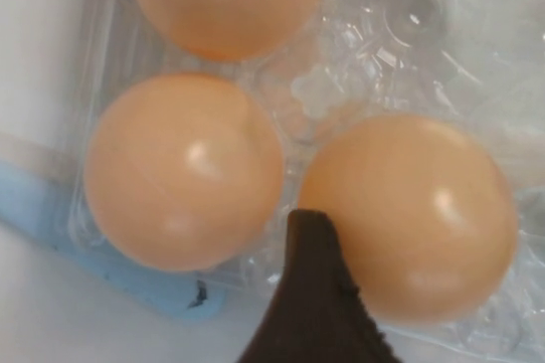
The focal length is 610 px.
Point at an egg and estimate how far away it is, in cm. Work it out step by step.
Location: (184, 164)
Edges: (84, 172), (283, 172)
Apparent size = 283 − 84 = 199 px
True size ≈ 4.4 cm
Distance = focal length × true size / apparent size = 610 × 4.4 / 199 = 13.5 cm
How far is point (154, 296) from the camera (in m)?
0.186
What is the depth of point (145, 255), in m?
0.134
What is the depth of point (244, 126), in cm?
13.3
